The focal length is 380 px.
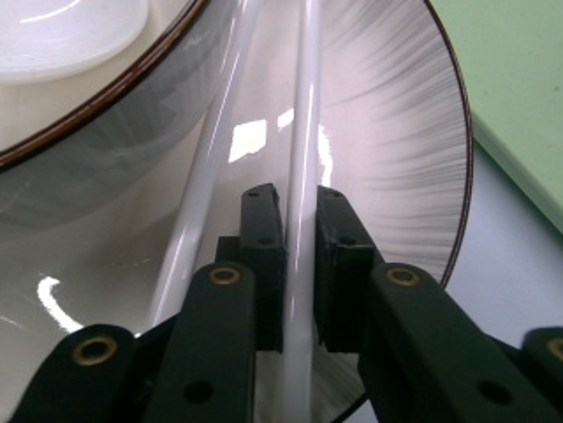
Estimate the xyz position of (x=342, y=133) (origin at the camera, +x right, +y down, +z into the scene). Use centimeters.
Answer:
(1.9, -2.5, 12.5)

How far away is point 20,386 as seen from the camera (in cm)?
9.6

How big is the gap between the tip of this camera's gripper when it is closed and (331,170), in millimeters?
24

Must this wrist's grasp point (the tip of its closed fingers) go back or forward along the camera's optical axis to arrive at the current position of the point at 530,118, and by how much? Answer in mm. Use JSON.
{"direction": "forward", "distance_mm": 32}

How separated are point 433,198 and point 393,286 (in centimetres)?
4.7

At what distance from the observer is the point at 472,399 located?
4.7 cm

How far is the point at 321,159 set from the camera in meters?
0.121

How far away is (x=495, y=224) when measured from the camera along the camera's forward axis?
13.3 cm

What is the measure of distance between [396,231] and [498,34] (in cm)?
9.8

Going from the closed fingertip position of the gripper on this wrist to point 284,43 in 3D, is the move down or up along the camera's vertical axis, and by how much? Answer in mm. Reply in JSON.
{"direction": "up", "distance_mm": 56}

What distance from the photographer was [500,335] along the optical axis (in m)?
0.124

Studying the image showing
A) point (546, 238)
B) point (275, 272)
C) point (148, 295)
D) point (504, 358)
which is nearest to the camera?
point (504, 358)

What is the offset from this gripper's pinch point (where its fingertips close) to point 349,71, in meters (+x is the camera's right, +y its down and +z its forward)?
(0.021, -0.048, 0.016)

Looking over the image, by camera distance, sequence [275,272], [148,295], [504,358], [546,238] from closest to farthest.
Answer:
1. [504,358]
2. [275,272]
3. [148,295]
4. [546,238]

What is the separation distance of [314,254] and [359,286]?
0.014 m

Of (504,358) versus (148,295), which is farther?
(148,295)

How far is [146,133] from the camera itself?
0.063m

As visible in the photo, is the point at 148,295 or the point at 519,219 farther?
the point at 519,219

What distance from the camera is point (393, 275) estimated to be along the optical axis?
0.237 ft

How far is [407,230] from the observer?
110mm

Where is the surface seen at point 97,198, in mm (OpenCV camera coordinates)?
(-35, -2, 70)

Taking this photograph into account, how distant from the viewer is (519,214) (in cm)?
13.5

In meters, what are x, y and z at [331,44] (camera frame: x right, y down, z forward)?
(0.016, -0.055, 0.127)

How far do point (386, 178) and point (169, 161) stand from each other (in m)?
0.067

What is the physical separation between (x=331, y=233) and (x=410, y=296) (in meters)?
0.020

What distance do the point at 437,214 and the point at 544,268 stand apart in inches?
2.15

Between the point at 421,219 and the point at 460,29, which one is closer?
the point at 421,219
